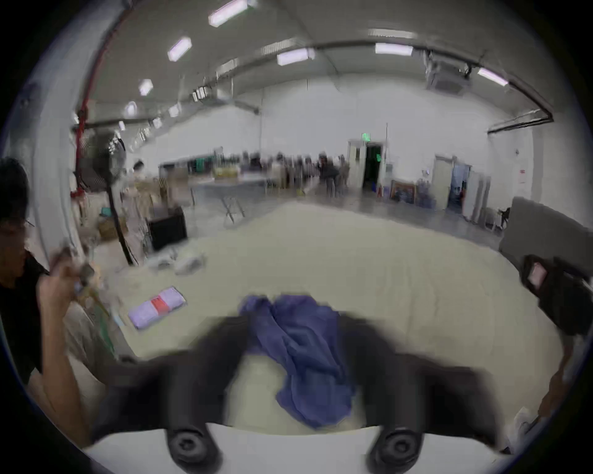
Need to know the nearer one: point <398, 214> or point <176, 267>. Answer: Point <176, 267>.
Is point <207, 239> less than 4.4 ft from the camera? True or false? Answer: True.
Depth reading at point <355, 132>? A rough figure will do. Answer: 20 ft.
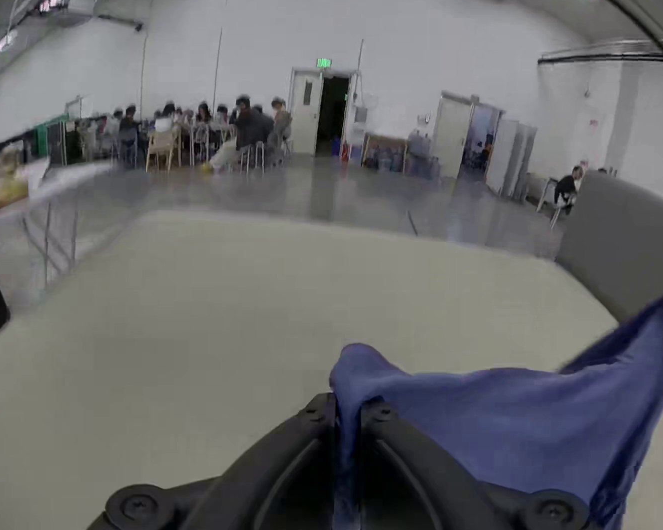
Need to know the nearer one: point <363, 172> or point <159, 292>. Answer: Point <159, 292>.
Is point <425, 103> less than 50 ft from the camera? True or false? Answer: True.
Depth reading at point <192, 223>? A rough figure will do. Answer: 4 ft.
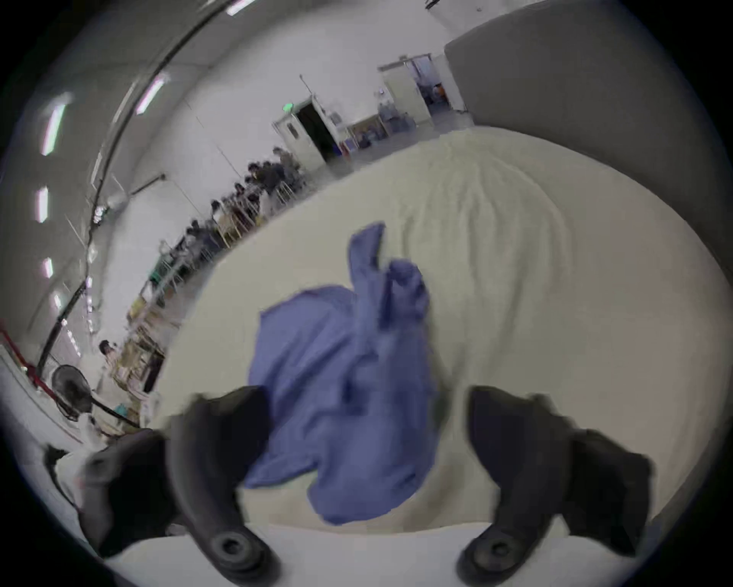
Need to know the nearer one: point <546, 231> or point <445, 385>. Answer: Point <445, 385>.
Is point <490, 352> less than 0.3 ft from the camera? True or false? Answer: False.
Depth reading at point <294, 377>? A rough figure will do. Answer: 1 ft.
